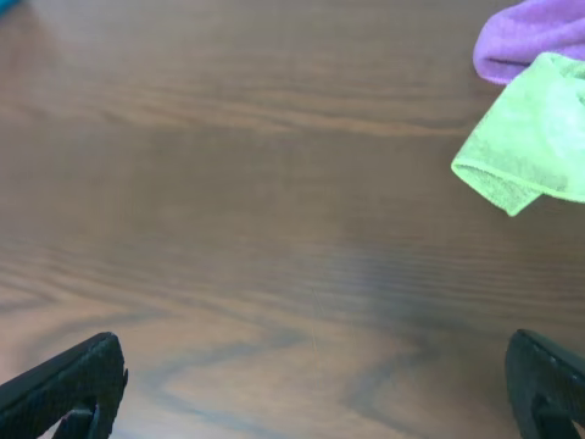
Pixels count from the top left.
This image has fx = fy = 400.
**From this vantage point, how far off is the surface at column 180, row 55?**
About 43.6cm.

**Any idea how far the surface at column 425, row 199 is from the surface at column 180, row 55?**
Best guess: 30.8cm.

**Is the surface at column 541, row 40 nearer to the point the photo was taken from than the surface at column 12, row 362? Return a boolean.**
False

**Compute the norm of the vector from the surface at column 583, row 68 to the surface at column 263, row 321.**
It's about 32.2cm.

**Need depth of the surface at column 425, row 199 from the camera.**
31.1cm, roughly.

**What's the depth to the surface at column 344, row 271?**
Close to 29.2cm.

